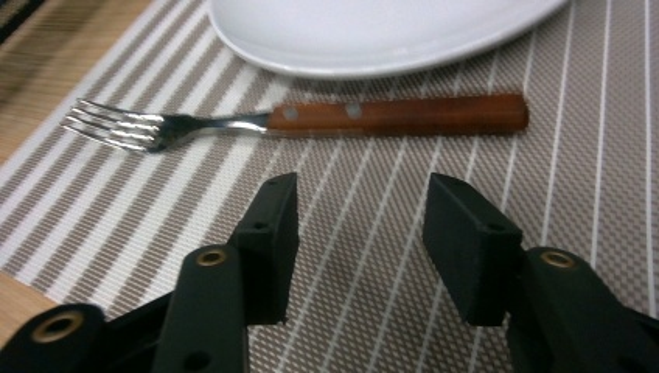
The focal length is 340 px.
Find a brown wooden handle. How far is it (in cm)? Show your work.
Pixel: (484, 114)
Endpoints: (267, 124), (527, 113)
Apparent size = sqrt((527 - 267)^2 + (124 - 113)^2) = 260 px
Physical size: about 10.0 cm
Depth = focal length * physical size / apparent size = 340 * 10.0 / 260 = 13.1 cm
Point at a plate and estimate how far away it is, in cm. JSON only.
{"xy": [339, 39], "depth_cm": 16.9}
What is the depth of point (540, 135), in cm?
12.0
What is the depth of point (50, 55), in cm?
24.7
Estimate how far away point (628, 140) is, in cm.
11.2
